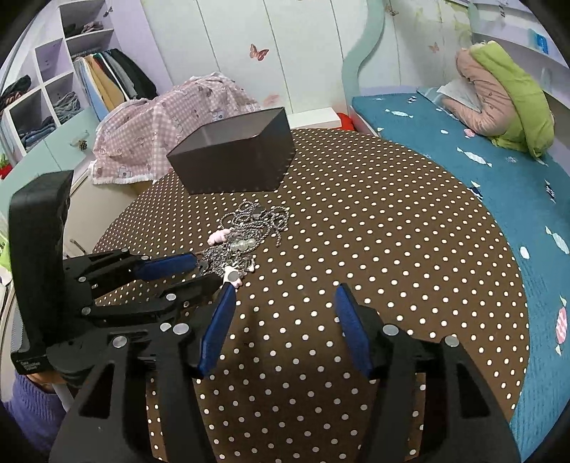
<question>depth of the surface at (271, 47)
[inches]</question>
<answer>39.9</answer>
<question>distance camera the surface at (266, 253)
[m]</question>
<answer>0.186</answer>
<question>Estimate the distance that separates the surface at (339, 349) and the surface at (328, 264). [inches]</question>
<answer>2.5</answer>
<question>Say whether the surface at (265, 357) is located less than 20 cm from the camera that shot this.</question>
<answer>yes</answer>
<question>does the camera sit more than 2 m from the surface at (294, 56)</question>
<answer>no</answer>
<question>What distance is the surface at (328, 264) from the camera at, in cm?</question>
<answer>16.2</answer>
